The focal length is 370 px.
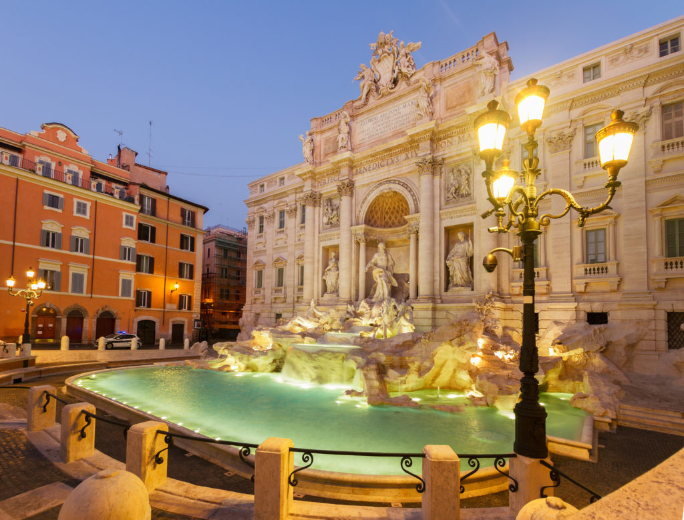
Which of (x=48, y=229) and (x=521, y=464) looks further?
(x=48, y=229)

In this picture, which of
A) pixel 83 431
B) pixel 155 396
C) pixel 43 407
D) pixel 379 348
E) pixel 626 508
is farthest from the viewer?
pixel 379 348

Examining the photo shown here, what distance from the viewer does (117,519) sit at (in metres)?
3.03

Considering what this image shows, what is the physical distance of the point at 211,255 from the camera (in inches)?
1829

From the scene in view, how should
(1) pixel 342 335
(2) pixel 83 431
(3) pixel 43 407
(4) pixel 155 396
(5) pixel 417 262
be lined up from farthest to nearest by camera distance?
(5) pixel 417 262, (1) pixel 342 335, (4) pixel 155 396, (3) pixel 43 407, (2) pixel 83 431

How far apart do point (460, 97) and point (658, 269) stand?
40.8 feet

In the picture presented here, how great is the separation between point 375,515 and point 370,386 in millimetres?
8609

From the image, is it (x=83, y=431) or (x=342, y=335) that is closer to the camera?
(x=83, y=431)

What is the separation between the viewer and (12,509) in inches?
178

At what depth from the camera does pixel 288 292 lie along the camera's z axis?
92.2 feet

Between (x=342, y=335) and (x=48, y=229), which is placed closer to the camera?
(x=342, y=335)

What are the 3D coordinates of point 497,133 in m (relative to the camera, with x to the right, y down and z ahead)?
(2.13, -1.74, 5.09)

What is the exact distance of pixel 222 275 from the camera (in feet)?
152

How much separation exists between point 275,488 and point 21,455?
5112 mm

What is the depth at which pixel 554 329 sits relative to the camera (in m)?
15.3

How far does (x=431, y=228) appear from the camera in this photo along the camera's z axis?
20.3 meters

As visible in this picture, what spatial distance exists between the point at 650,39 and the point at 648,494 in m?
20.5

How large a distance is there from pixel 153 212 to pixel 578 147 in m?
31.4

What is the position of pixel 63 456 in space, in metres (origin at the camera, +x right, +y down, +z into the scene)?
(-4.41, 3.12, 5.88)

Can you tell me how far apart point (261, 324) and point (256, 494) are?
83.6 feet

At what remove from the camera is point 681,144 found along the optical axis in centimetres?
1448

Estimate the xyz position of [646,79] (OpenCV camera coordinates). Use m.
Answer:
(12.55, -7.42, 15.28)

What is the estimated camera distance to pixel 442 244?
20188mm
